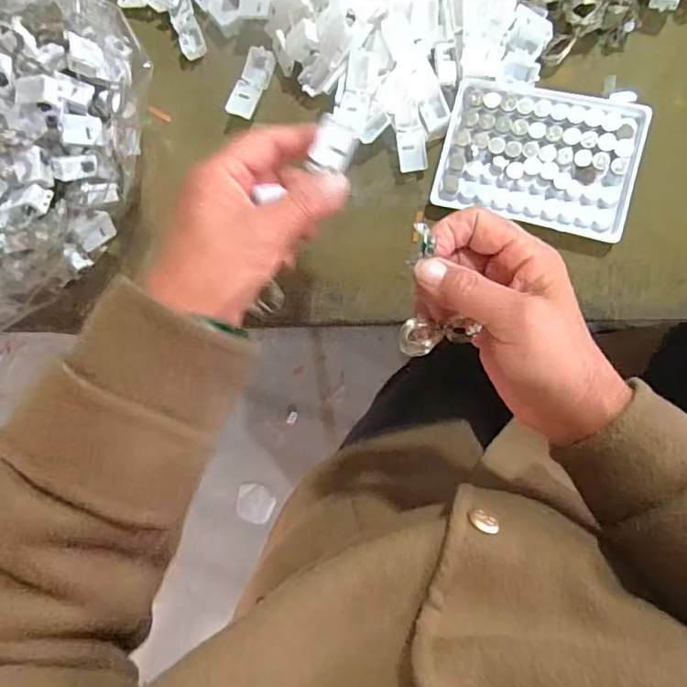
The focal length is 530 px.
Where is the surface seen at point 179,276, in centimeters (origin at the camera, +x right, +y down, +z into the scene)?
(-7.8, -3.3, 26.0)

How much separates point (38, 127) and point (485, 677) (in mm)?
401

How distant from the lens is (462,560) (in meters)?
0.25

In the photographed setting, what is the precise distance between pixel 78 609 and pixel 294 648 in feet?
0.38

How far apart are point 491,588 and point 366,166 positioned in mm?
286

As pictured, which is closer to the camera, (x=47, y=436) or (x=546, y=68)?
(x=47, y=436)

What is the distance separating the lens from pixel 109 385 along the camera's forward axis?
25.2 cm

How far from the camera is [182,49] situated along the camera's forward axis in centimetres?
41.4

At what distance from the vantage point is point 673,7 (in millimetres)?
335

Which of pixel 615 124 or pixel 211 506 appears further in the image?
pixel 211 506

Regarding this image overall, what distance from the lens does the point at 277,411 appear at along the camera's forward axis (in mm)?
1117

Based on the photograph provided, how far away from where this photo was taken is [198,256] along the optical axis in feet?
0.85

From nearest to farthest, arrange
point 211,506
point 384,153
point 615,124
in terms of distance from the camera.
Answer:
point 615,124 → point 384,153 → point 211,506

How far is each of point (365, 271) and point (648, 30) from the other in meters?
0.26

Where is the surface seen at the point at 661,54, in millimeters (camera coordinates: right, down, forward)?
(220, -200, 351)

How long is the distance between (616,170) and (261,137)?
0.753ft

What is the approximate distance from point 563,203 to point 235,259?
0.744ft

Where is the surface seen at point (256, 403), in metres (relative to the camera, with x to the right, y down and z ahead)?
(-0.179, 0.123, 1.118)

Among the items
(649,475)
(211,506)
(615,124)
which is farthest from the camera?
(211,506)

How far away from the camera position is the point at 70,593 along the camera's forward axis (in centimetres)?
26.0

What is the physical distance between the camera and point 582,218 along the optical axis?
1.142 feet

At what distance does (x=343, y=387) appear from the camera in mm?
1089

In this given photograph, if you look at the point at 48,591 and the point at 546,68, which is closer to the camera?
the point at 48,591
